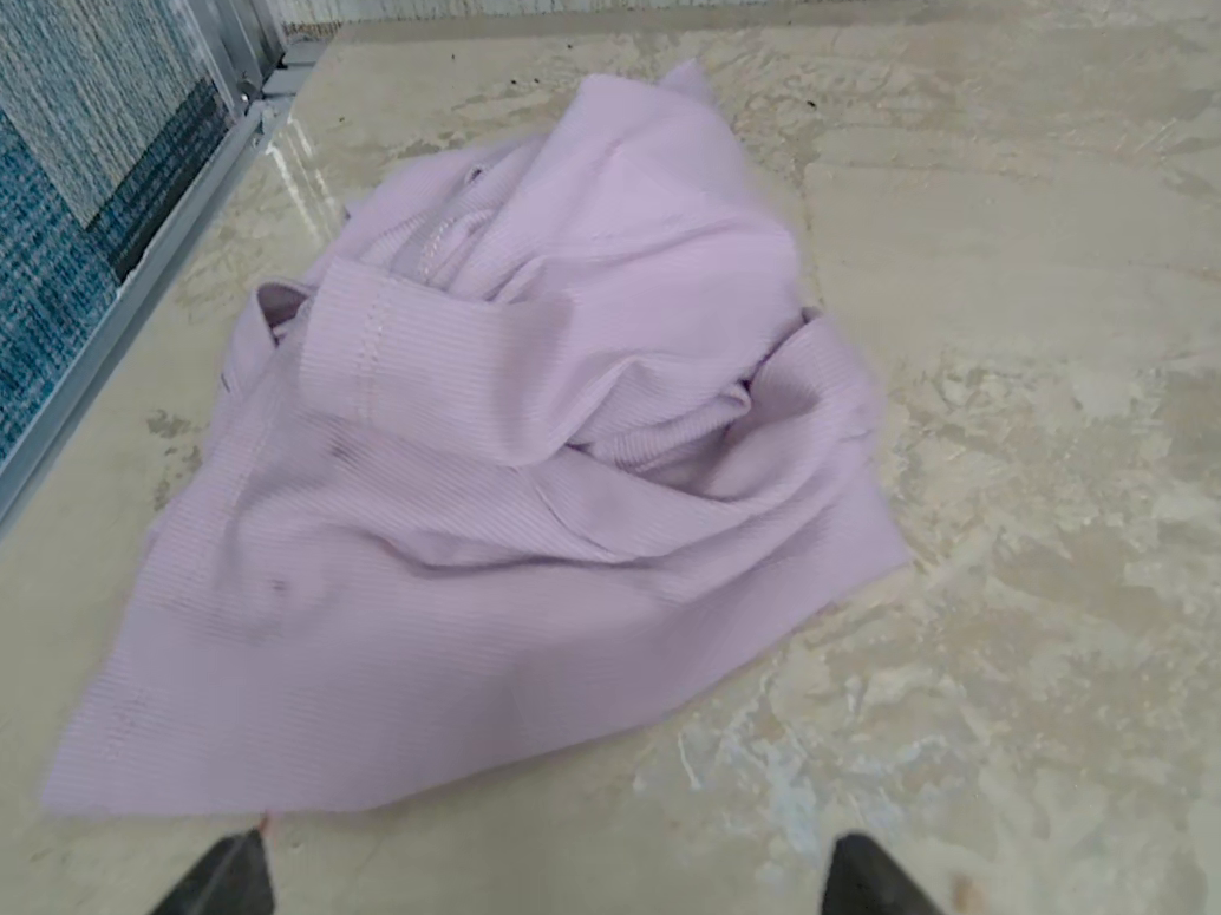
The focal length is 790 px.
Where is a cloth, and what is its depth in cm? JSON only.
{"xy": [507, 477], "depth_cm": 20.0}
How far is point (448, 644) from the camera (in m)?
0.218
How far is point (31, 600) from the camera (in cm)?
25.5
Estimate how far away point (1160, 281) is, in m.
0.260
